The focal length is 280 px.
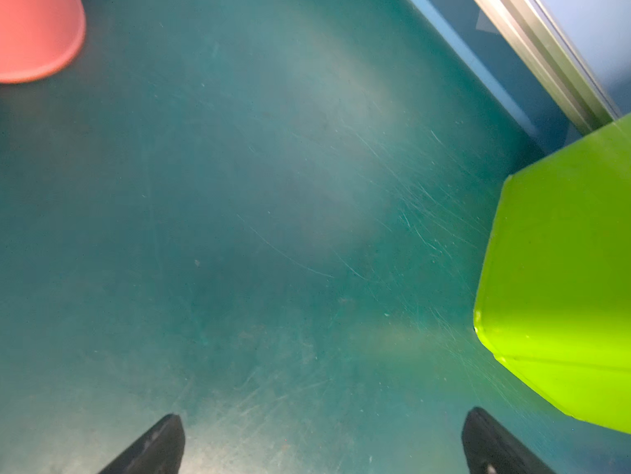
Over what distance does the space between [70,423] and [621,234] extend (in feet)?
1.236

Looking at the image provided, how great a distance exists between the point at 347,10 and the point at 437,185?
0.615ft

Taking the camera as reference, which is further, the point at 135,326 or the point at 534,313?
the point at 534,313

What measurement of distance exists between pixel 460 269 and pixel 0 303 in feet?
1.126

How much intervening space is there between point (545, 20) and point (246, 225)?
337mm

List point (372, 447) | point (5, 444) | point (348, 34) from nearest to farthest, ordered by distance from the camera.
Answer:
point (5, 444), point (372, 447), point (348, 34)

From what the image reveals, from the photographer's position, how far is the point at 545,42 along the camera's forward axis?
28.8 cm

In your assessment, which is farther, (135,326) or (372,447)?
(372,447)

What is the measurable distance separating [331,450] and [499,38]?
432 millimetres

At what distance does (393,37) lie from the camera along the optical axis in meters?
0.316

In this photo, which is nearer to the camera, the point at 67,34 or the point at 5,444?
the point at 5,444

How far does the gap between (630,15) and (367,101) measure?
0.890ft

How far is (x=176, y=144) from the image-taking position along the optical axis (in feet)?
0.642

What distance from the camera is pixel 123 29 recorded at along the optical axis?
0.199m

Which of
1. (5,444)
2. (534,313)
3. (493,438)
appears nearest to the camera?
(493,438)

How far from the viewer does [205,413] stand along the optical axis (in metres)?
0.165

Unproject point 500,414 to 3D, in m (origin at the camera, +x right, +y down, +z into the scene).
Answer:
(0.190, 0.170, 0.264)

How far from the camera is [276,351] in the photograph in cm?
19.0

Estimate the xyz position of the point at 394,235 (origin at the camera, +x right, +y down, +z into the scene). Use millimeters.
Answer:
(74, 1, 257)

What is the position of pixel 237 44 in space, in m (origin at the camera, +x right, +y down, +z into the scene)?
(-0.062, -0.140, 0.233)

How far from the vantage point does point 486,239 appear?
31.2 cm

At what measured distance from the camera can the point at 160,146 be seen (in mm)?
191

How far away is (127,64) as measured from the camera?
19.5cm
